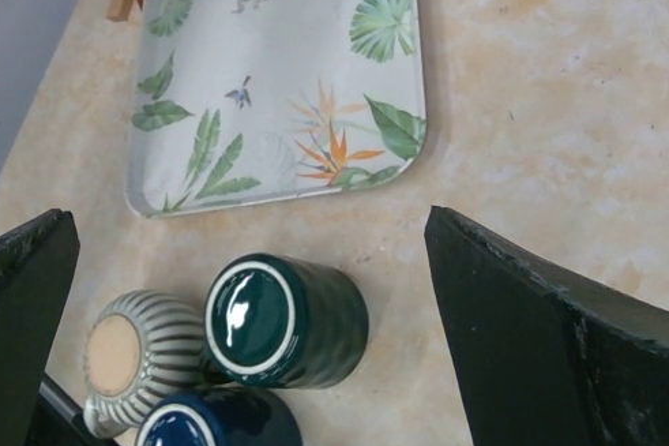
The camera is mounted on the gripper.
In pixel coordinates with the origin at the top-left and y increasing downward, which has the larger y value: the handle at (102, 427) or the dark teal mug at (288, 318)?
[A] the dark teal mug
[B] the handle
[B] the handle

Counting pixel rows from the top of the image, which of the dark teal mug or the handle has the lower row index?
[A] the dark teal mug
[B] the handle
[A] the dark teal mug

From the camera's view, to catch the dark teal mug before it topples sideways into the handle, put the support on its left or right side?
[A] right
[B] left
[B] left

If you swept your gaze across the photo from one side edge to the other, which edge, right or left, should you start from to reach the handle as early as possible?
[A] right
[B] left
[B] left

